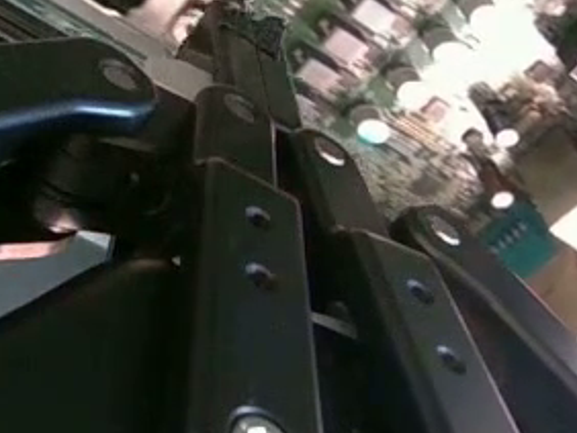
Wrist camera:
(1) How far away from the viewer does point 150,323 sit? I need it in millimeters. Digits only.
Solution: 82
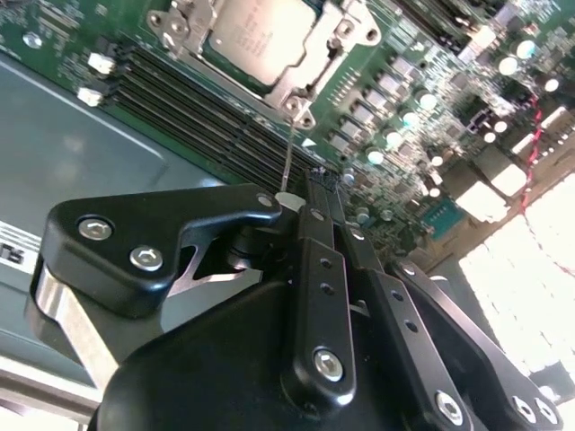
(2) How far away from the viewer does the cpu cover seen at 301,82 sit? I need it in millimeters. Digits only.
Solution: 186
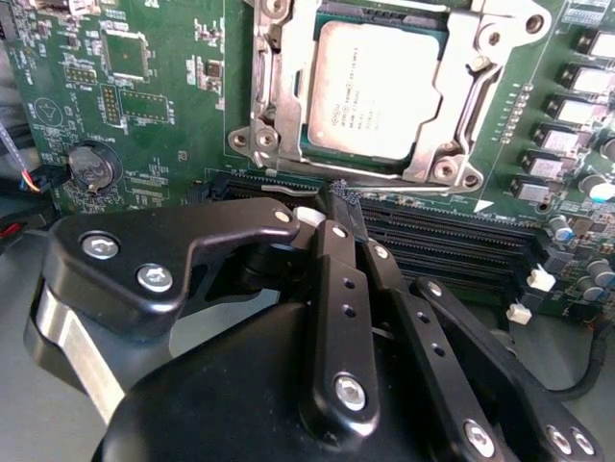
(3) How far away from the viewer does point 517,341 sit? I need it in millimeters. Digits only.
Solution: 173
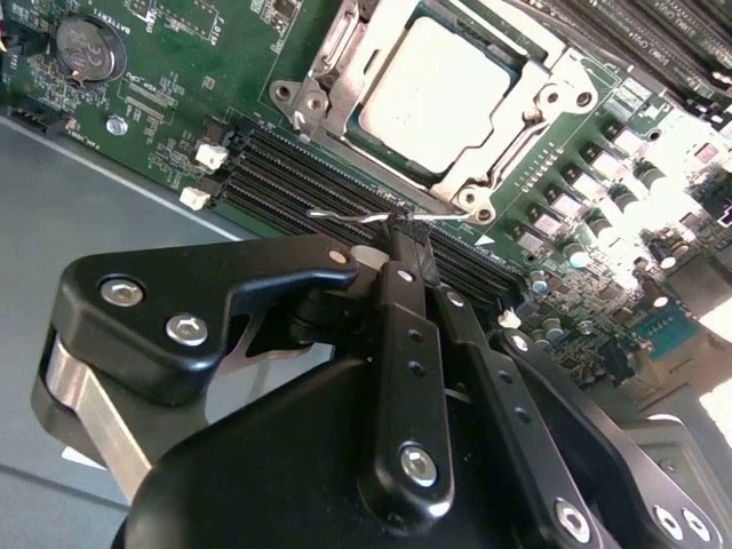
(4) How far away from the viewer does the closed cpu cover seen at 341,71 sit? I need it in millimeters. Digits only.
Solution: 155
